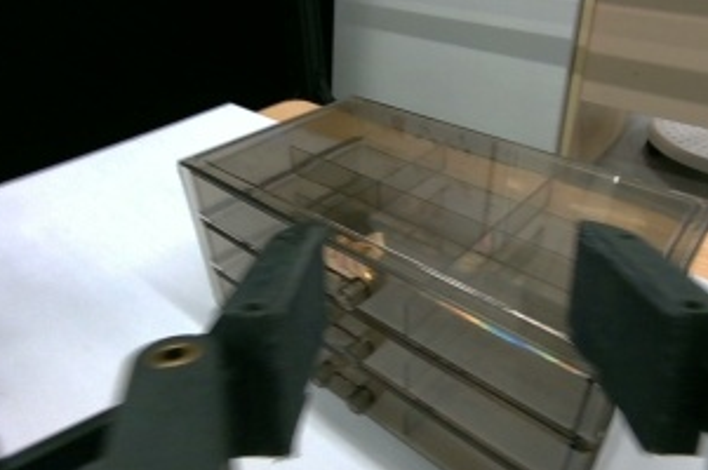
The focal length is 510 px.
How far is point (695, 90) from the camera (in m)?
1.247
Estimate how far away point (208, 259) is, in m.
0.301
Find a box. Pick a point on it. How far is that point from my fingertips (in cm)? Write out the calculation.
Where the fingertips would meet: at (446, 255), depth ≈ 11.2 cm
Box: at (452, 207), depth ≈ 31.5 cm
Forward = object depth - fingertip depth = 31.5 - 11.2 = 20.3 cm
Right of the fingertips ≈ 2.0 cm
Down from the fingertips ≈ -1.7 cm
Distance = √(forward² + right² + down²) = √(20.3² + 2.0² + (-1.7)²) = 20.5 cm
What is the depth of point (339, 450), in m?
0.244
